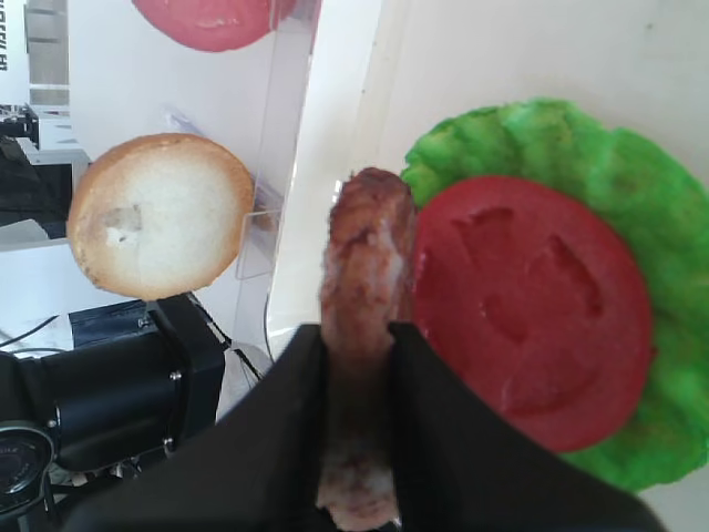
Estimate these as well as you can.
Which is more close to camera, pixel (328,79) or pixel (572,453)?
Pixel (572,453).
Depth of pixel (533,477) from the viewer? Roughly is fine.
About 6 cm.
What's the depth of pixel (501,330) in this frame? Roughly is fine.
About 16 cm.
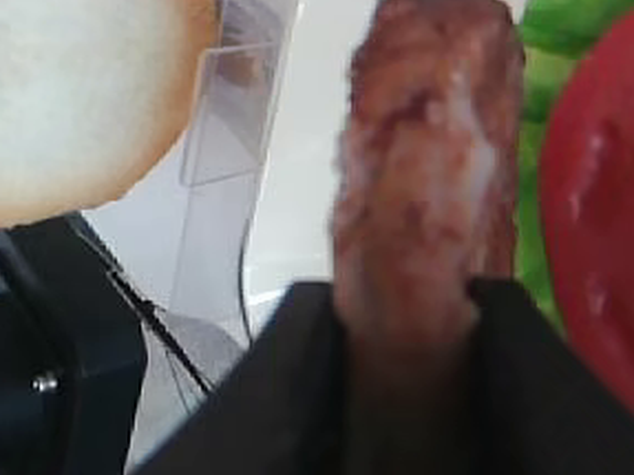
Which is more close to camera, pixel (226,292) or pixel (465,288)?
Pixel (465,288).
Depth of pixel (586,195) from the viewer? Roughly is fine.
About 17 cm.
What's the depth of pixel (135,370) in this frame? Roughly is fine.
About 44 cm.
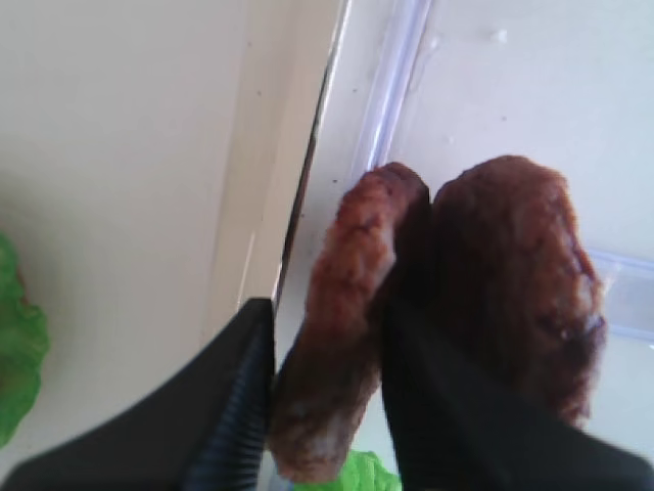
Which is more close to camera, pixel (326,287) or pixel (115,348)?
Pixel (326,287).
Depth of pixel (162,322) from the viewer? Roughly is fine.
About 19 cm.
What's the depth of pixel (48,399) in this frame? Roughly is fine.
About 19 cm.
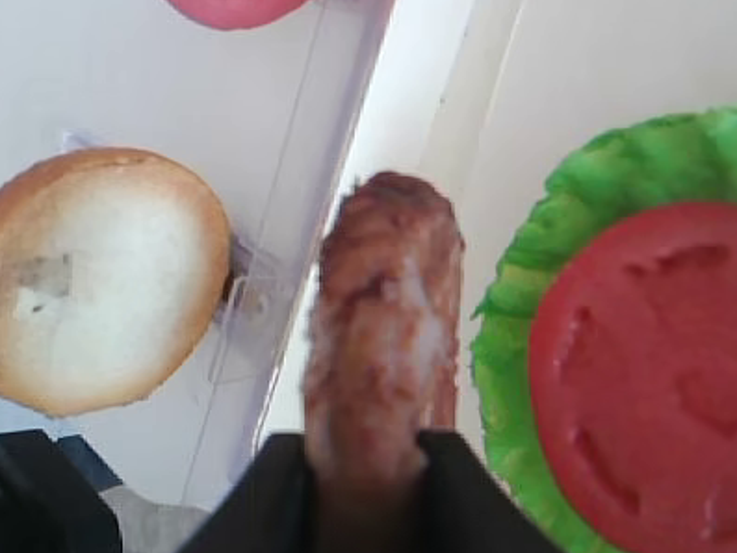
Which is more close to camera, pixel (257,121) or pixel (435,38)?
Pixel (435,38).
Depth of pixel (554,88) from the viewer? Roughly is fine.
About 25 cm.
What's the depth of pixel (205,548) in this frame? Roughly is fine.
About 9 cm.
